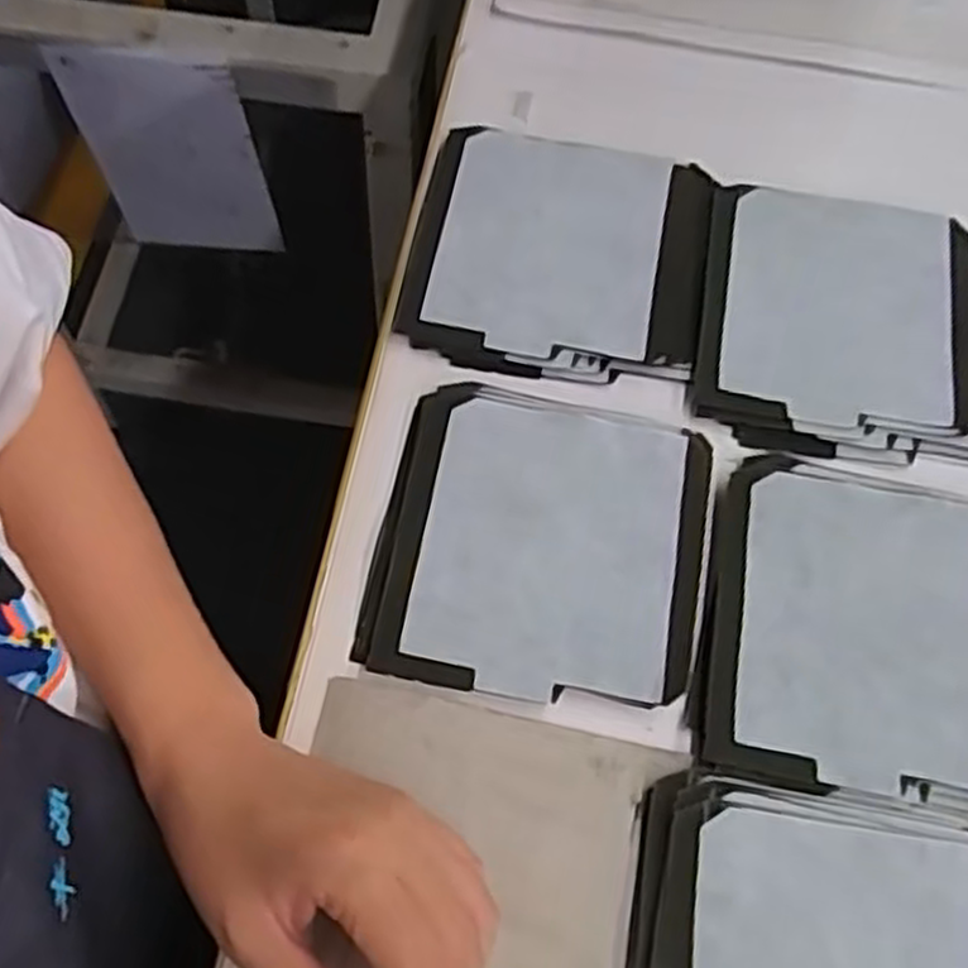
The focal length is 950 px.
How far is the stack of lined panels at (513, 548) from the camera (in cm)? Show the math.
Edges: (385, 520), (700, 586)
Actual size ≈ 13.8 cm
Size in pixels = √((700 - 385)² + (586 - 520)²) = 322 px
Distance = focal length · actual size / size in pixels = 950 · 13.8 / 322 = 40.7 cm
